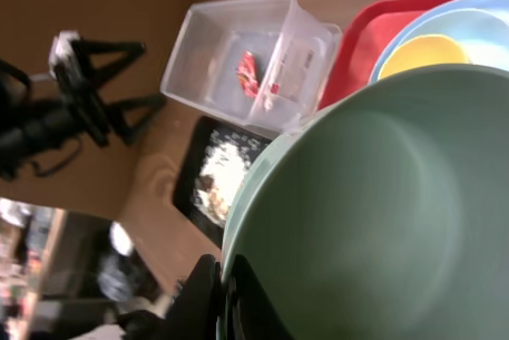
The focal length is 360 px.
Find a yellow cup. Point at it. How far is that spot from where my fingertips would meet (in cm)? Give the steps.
Where the fingertips would meet: pixel (222, 271), depth ≈ 9.5 cm
Yellow cup: pixel (428, 49), depth ≈ 31.3 cm
Ahead = object depth - fingertip depth = 31.3 - 9.5 = 21.8 cm
Right of the fingertips ≈ 17.9 cm
Down from the fingertips ≈ -11.2 cm
Distance = sqrt(ahead^2 + right^2 + down^2) = sqrt(21.8^2 + 17.9^2 + (-11.2)^2) = 30.3 cm
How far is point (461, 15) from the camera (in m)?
0.335
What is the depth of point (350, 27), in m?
0.484
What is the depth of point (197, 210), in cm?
68.3
